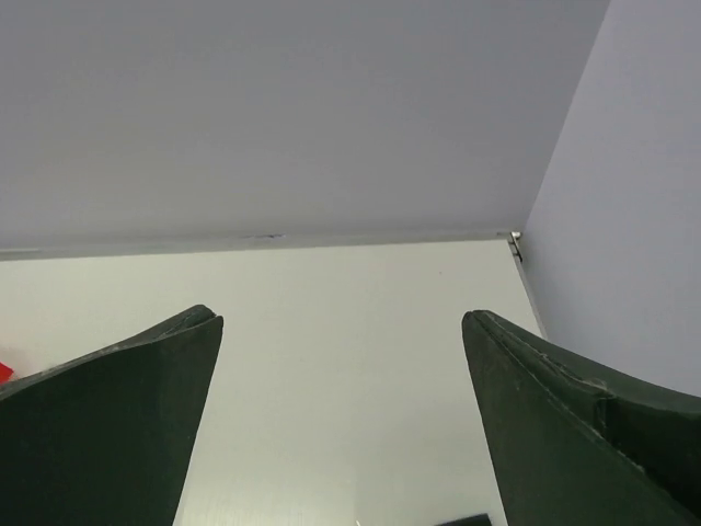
Given the spot at pixel (492, 498) and the spot at pixel (283, 313), return the one closer to the camera.
(A) the spot at pixel (492, 498)
(B) the spot at pixel (283, 313)

A

Given the spot at pixel (64, 93) and the spot at pixel (60, 232), return the one closer to the camera.
(A) the spot at pixel (60, 232)
(B) the spot at pixel (64, 93)

B

Given the spot at pixel (47, 259) and the spot at pixel (669, 103), return the one closer to the camera.
(A) the spot at pixel (669, 103)
(B) the spot at pixel (47, 259)

A

How far off is the spot at pixel (60, 232) from the spot at pixel (669, 103)?
(A) 67.7 cm
(B) 45.7 cm
(C) 100.3 cm
(D) 148.5 cm

C

